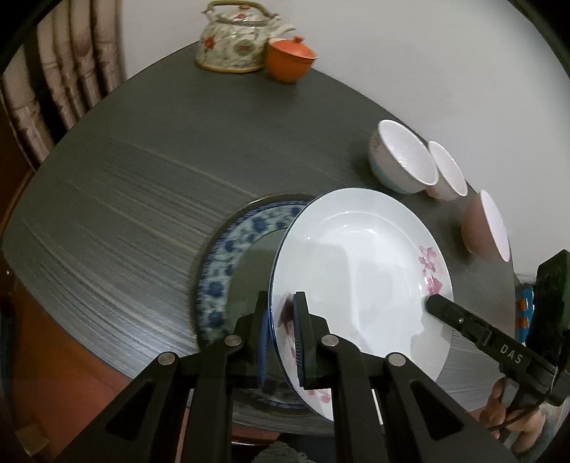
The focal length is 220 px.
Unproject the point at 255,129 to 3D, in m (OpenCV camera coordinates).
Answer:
(-0.032, -0.125, 0.220)

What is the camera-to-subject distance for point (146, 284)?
136 mm

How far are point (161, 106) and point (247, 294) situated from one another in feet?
0.763

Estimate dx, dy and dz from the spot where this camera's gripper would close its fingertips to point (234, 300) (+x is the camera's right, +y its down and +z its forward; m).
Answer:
(-0.034, 0.006, 0.017)

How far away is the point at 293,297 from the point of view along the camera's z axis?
0.339 feet

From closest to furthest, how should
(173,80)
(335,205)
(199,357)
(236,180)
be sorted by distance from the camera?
(199,357), (335,205), (236,180), (173,80)

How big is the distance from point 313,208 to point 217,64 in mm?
288

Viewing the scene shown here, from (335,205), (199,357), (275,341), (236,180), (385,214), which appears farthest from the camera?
(236,180)

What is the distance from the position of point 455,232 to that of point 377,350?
0.298 meters

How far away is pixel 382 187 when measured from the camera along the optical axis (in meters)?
0.256

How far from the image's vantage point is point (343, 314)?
0.423 feet

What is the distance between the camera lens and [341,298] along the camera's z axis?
13.0cm

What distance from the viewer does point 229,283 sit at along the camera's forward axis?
0.150 metres

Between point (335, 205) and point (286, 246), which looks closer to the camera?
point (286, 246)

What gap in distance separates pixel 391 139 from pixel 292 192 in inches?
6.89

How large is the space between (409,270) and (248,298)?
0.132 meters

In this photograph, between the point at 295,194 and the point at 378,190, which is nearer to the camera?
the point at 295,194

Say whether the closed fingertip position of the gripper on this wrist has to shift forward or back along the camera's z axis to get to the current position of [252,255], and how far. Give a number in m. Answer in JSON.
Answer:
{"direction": "forward", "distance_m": 0.032}

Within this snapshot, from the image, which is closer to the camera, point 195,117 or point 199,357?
point 199,357

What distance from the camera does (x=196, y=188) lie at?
0.174 meters

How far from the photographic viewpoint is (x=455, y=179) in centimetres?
28.4

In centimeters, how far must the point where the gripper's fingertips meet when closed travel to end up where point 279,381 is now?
6.9

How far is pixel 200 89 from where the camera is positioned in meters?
0.219

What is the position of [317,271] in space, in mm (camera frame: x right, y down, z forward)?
(19, 17, 125)

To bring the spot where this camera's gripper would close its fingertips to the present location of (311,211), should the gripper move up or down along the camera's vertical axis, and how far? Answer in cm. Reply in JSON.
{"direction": "up", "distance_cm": 5.2}

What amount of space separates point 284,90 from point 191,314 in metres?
0.309

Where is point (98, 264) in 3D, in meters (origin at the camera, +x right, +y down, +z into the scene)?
(-0.145, 0.018, 0.126)
